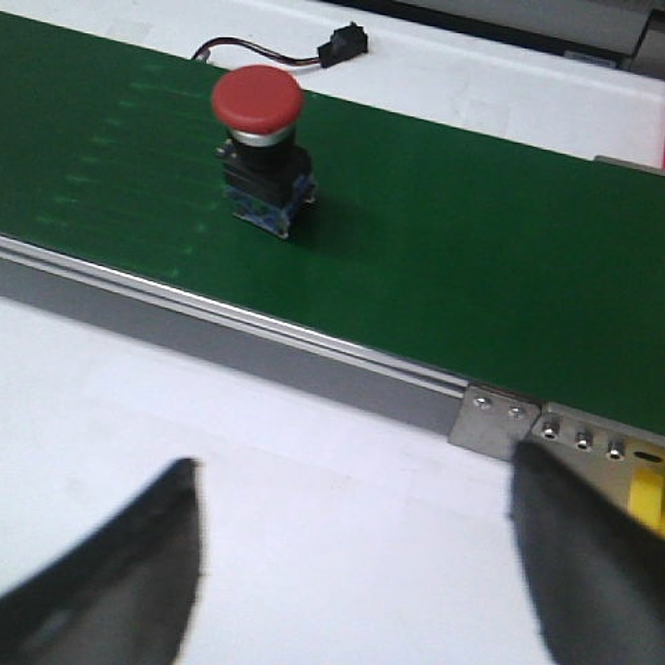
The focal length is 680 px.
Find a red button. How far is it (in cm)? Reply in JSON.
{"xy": [256, 97], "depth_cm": 28.0}
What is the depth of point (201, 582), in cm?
10.0
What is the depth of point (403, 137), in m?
0.379
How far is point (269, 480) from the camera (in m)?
0.352
